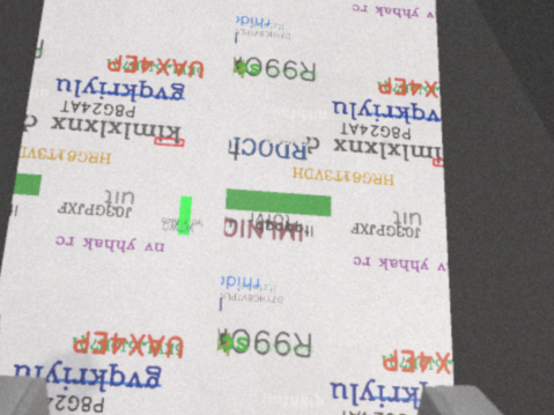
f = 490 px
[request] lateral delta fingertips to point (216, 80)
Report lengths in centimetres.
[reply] 0.4 cm left
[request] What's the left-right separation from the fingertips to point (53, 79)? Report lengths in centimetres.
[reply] 8.6 cm left
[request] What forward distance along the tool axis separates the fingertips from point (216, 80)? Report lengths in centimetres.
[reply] 18.6 cm
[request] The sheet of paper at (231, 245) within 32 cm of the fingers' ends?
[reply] Yes
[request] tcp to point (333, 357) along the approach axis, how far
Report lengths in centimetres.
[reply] 11.2 cm
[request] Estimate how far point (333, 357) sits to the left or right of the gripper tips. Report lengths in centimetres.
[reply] 4.9 cm right
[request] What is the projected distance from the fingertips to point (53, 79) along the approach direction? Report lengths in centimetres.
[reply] 18.2 cm
